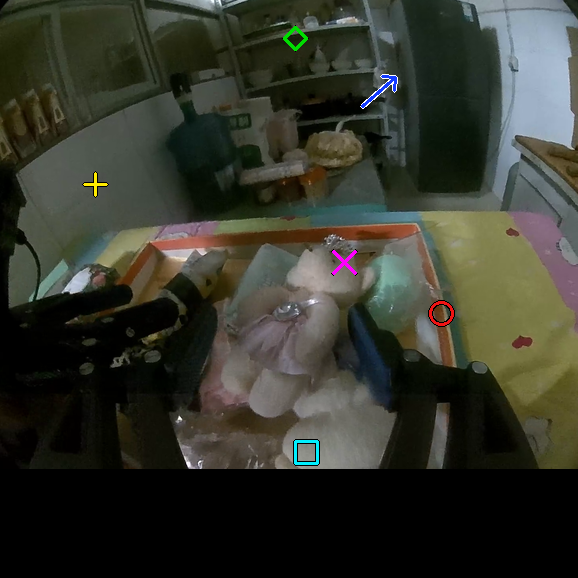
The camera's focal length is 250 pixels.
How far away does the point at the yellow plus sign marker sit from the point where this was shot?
55.7 centimeters
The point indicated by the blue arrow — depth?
150.6 centimeters
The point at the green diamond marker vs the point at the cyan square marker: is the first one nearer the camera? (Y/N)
N
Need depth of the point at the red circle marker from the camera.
12.9 centimeters
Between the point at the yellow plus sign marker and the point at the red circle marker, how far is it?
83.1 centimeters
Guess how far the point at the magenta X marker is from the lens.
14.3 centimeters
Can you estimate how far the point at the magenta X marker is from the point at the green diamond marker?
193.0 centimeters
